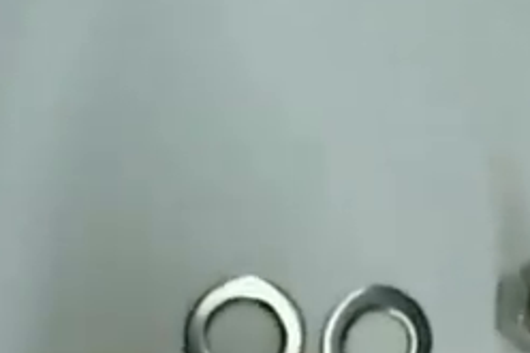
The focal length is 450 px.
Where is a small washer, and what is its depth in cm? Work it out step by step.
Position in the image: (240, 292)
Endpoints: (184, 335), (302, 335)
Apparent size = 302 - 184 = 118 px
Real size ~ 3.4 cm
Depth = focal length * real size / apparent size = 450 * 3.4 / 118 = 13.0 cm
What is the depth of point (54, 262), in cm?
13.6
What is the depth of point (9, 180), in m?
0.147
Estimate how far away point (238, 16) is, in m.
0.168
